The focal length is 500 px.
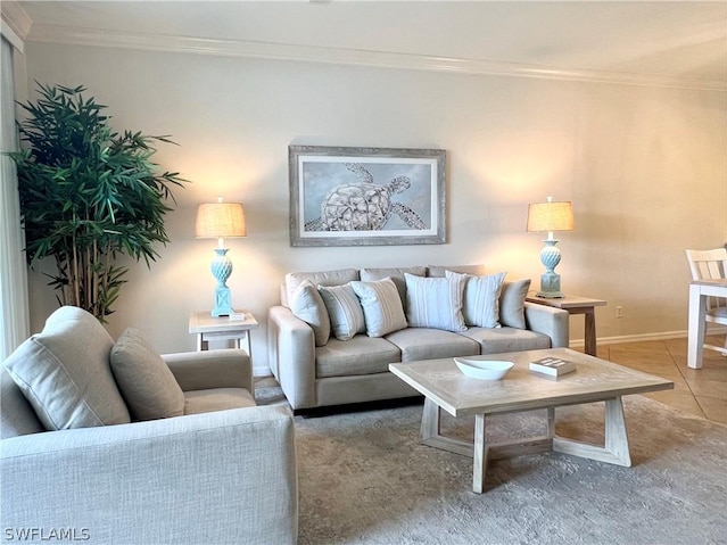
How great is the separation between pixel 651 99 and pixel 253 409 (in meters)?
5.09

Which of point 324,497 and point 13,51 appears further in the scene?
point 13,51

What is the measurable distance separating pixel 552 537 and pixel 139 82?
379 cm

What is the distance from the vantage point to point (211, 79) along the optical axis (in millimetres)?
3781

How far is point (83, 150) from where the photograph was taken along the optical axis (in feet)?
10.4

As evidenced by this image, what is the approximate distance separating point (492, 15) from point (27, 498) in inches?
141

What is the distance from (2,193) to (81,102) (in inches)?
30.1

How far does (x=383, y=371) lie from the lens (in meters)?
3.20

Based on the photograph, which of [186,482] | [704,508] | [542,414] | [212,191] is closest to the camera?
[186,482]

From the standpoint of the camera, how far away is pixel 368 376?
10.4 ft

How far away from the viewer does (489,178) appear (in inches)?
178

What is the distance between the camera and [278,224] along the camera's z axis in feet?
13.1

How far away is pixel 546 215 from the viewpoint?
4186 millimetres

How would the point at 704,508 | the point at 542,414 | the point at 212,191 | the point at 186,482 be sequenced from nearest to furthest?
the point at 186,482 < the point at 704,508 < the point at 542,414 < the point at 212,191

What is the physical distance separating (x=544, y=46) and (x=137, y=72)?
3145 millimetres

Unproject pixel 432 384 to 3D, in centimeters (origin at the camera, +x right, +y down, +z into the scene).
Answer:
(32, 52, 232)

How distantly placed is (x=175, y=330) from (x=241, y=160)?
1.41 metres

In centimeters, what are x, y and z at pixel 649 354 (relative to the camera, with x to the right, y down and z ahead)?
(262, 75, 456)

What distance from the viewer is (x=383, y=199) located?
4.22m

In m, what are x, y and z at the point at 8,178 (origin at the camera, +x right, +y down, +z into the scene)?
(-2.11, -0.56, 2.95)

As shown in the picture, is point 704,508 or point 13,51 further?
point 13,51

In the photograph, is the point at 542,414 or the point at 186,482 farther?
the point at 542,414

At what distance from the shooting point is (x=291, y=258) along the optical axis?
4040 millimetres
